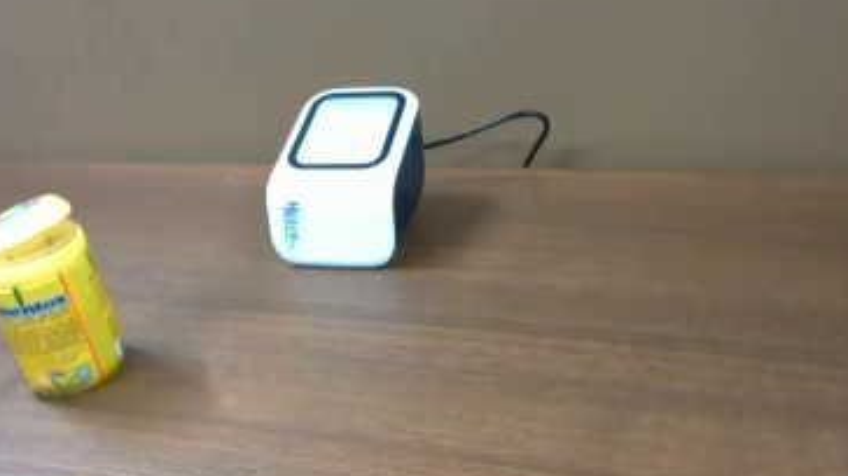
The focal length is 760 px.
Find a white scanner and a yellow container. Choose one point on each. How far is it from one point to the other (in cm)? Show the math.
White scanner: at (351, 166), depth ~ 50.5 cm
Yellow container: at (29, 255), depth ~ 38.2 cm
Gap across the image ~ 15.8 cm
Depth gap = 50.5 - 38.2 = 12.3 cm
Straight-line distance = sqrt(gap across the image**2 + depth gap**2) = sqrt(15.8**2 + 12.3**2) = 20.0 cm
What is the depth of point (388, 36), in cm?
62.7
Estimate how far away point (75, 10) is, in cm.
69.3
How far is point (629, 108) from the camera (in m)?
0.604
